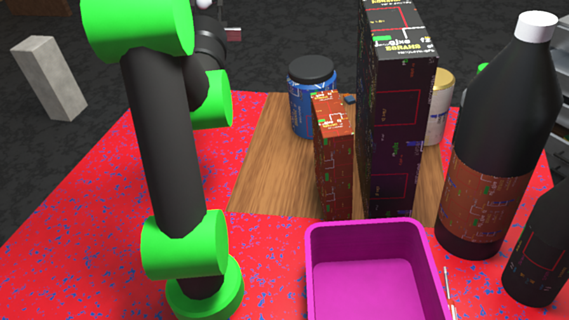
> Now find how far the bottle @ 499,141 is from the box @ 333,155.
approximately 18.3 centimeters
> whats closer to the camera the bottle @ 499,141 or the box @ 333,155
the bottle
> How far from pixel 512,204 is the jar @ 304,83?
approximately 35.4 centimeters
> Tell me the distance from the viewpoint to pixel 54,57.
approximately 183.3 centimeters
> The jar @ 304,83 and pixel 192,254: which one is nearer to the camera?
pixel 192,254
